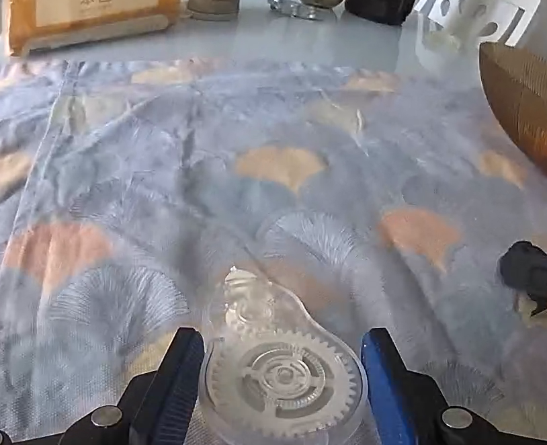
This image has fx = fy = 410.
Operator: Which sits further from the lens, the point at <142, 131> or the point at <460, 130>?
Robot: the point at <460, 130>
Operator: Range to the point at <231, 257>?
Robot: 18.7 centimetres
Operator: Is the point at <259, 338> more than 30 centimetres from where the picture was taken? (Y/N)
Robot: N
